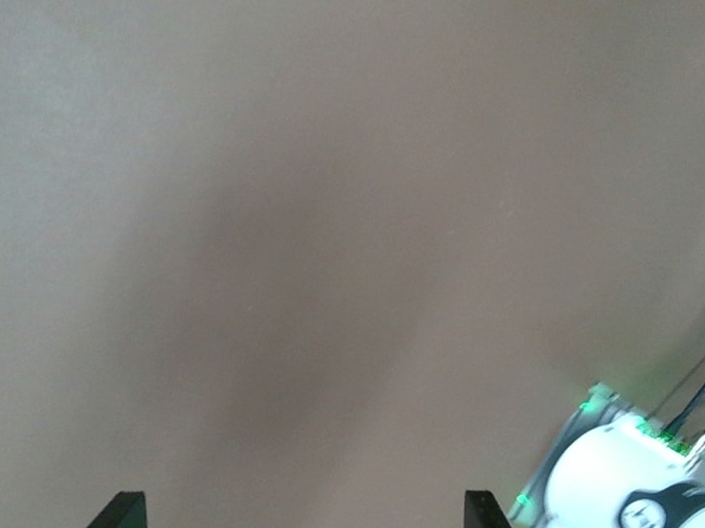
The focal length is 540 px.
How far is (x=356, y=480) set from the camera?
520 mm

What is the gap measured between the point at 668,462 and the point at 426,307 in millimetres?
322

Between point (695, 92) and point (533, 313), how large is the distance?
0.988 ft

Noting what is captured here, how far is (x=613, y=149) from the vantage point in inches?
22.47

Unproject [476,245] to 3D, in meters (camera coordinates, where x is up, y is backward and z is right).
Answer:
(0.017, -0.525, 0.119)

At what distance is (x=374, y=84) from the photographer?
45.9 cm

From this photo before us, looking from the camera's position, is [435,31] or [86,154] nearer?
[86,154]

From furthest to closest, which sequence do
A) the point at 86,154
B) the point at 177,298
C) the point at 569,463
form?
the point at 569,463 > the point at 177,298 > the point at 86,154

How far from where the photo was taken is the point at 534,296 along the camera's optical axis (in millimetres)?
565

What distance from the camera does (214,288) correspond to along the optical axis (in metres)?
0.435

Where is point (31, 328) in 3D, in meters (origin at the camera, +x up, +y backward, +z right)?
(-0.048, -0.388, -0.237)

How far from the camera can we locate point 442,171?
1.632 ft

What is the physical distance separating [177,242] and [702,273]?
24.15 inches

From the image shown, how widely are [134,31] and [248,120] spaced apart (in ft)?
0.321

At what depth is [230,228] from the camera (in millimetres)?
432

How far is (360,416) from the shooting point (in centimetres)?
50.9

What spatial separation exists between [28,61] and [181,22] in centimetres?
10.6

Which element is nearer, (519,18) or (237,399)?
(237,399)

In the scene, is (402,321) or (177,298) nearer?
(177,298)

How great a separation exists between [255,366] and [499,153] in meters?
0.300

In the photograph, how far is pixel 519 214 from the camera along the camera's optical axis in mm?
539

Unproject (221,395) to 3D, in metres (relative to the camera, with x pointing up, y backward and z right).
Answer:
(-0.113, -0.453, -0.112)

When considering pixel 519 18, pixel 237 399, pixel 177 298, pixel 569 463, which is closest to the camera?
pixel 177 298
